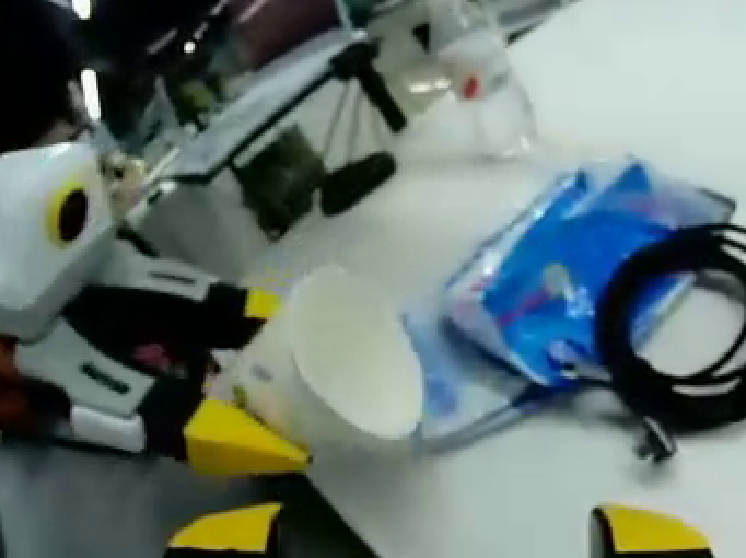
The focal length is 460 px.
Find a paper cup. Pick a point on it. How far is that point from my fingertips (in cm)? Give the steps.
Where the fingertips would meet: pixel (461, 495), depth ≈ 12.8 cm
Paper cup: pixel (331, 370), depth ≈ 16.3 cm
Ahead = object depth - fingertip depth = 16.3 - 12.8 = 3.5 cm
Right of the fingertips ≈ -4.4 cm
Down from the fingertips ≈ -3.2 cm
Distance = √(ahead² + right² + down²) = √(3.5² + (-4.4)² + (-3.2)²) = 6.5 cm
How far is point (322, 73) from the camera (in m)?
0.467
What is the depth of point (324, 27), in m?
0.491
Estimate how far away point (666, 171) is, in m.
0.289
